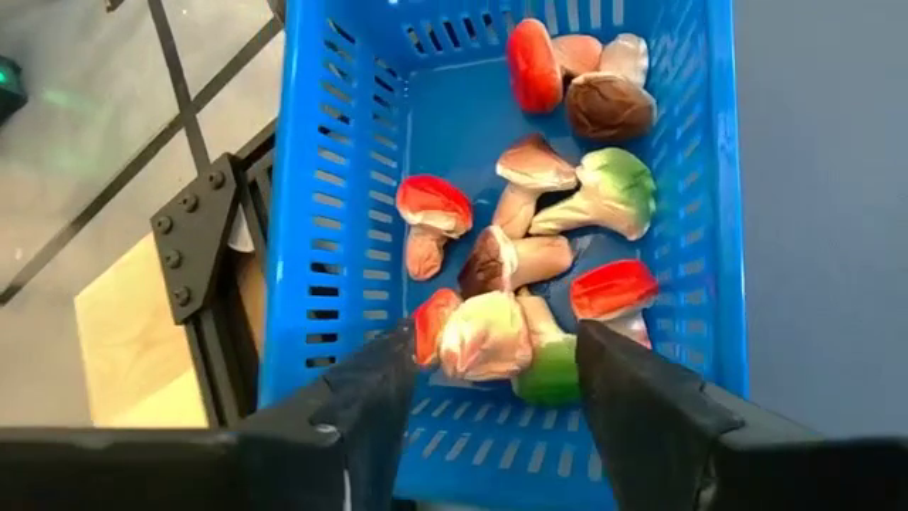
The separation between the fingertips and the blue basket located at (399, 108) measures 109 millimeters.
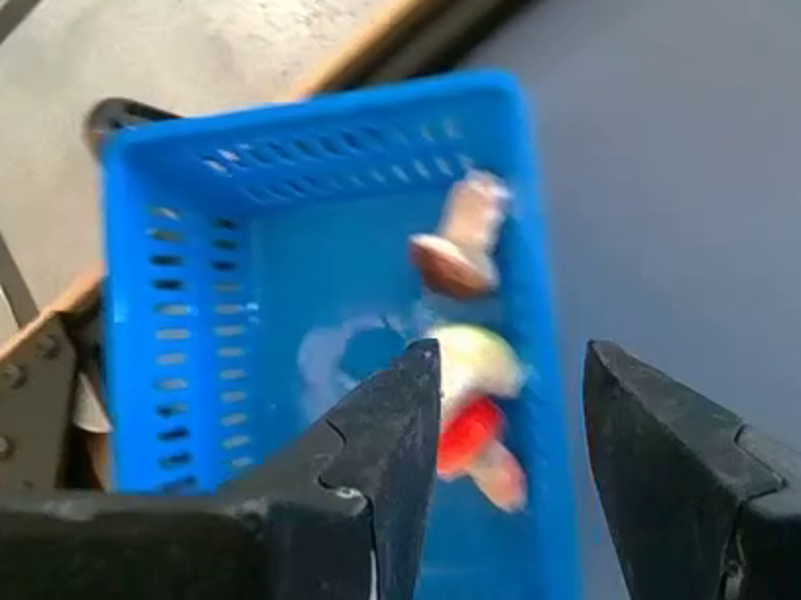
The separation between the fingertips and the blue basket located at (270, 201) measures 133 millimeters.
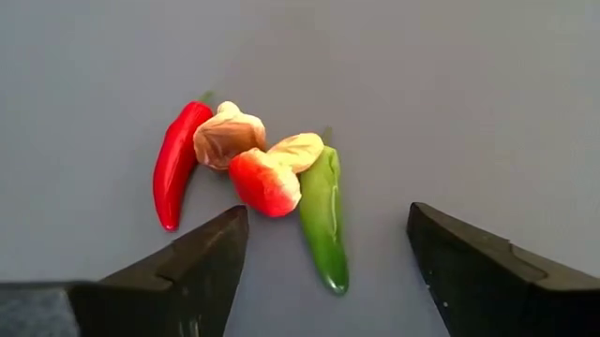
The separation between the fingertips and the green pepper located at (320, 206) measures 9 millimeters.
